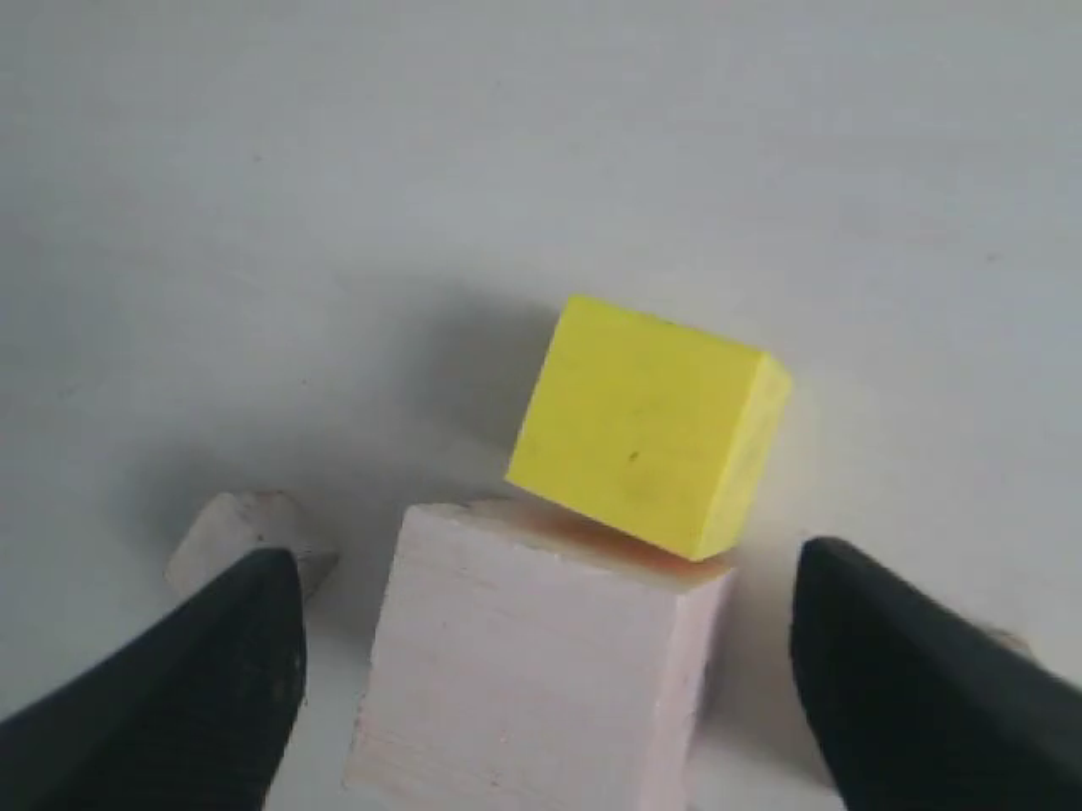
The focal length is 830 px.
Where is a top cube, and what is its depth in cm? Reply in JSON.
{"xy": [651, 414], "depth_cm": 22.6}
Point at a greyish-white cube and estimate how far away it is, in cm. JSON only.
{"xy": [543, 646], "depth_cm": 20.9}
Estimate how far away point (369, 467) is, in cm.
33.3
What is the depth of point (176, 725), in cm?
8.0
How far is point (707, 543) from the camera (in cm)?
22.6
